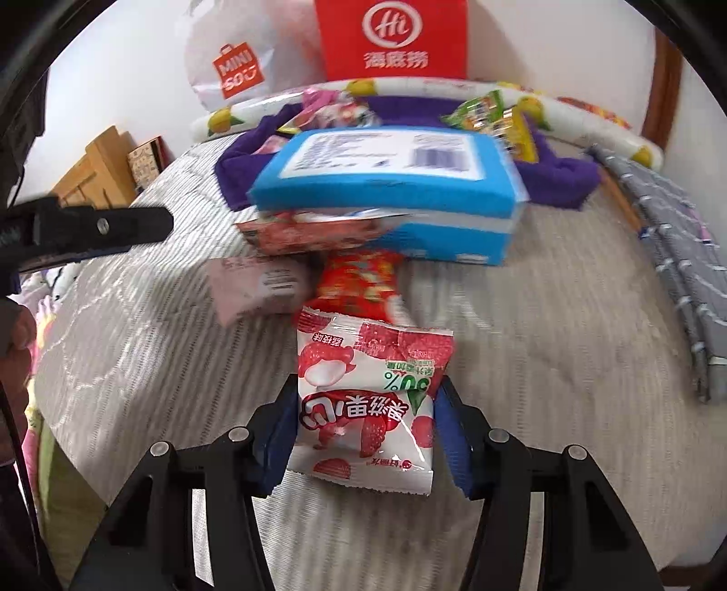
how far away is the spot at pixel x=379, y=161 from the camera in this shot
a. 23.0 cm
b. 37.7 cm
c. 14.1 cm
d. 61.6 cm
c.
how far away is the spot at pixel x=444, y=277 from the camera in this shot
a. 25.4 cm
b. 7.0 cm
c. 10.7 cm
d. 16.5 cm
d.
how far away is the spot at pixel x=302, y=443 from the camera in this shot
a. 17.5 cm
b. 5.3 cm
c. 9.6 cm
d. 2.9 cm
c.
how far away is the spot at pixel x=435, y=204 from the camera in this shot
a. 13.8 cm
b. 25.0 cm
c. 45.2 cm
a.
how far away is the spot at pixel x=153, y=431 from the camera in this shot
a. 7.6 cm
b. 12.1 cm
b.
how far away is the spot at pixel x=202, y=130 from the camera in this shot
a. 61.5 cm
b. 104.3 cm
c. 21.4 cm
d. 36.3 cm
d.
